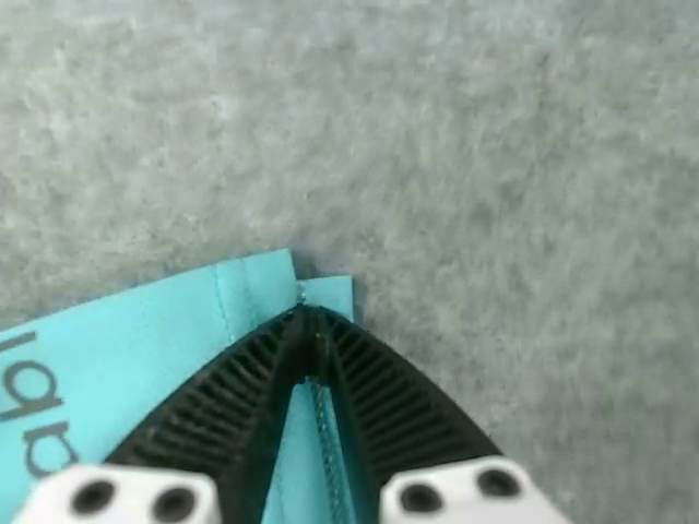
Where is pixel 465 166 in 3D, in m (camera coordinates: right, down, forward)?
(0.028, -0.020, 0.114)

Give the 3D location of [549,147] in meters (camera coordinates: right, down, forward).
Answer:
(0.046, -0.024, 0.112)

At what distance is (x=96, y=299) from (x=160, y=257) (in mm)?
20

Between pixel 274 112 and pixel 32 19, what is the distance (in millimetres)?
59

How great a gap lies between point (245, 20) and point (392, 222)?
0.056 m

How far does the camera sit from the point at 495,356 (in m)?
0.123

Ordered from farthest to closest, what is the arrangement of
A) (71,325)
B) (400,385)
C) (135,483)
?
1. (71,325)
2. (400,385)
3. (135,483)

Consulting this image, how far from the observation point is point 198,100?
11.4 cm

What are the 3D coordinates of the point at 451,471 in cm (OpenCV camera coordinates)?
(1.7, 3.4, 7.8)

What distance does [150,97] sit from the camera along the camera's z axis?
0.376 feet

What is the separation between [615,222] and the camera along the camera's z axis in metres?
0.115

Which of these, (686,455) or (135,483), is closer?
(135,483)

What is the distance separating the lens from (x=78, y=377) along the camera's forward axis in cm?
12.3

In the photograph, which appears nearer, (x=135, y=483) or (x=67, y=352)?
(x=135, y=483)

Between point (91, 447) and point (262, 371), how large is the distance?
55 millimetres

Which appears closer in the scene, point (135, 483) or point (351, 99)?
point (135, 483)

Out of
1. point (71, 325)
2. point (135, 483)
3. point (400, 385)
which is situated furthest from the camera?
point (71, 325)

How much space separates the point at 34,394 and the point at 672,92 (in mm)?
165

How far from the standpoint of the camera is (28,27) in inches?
4.46

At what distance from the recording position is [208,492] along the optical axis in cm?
7.3

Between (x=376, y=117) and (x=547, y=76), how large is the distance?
38mm

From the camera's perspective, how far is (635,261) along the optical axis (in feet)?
0.381

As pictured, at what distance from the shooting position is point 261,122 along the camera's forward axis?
0.376 ft
